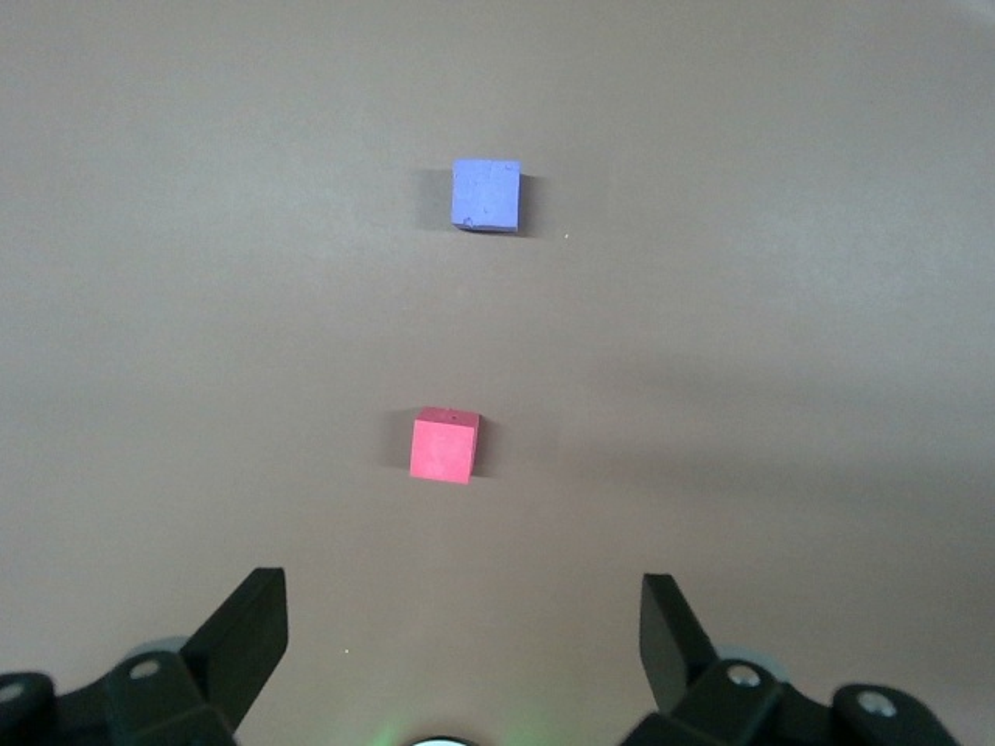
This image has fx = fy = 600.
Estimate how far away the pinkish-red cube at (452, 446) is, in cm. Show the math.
Actual size ≈ 6.3 cm
Opposite edges: (412, 441), (475, 449)
Apparent size = √((475 - 412)² + (449 - 441)²) = 64 px
Distance = focal length · actual size / apparent size = 600 · 6.3 / 64 = 59.1 cm
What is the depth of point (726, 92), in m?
0.58
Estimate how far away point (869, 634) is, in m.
0.68
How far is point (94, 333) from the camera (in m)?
0.65
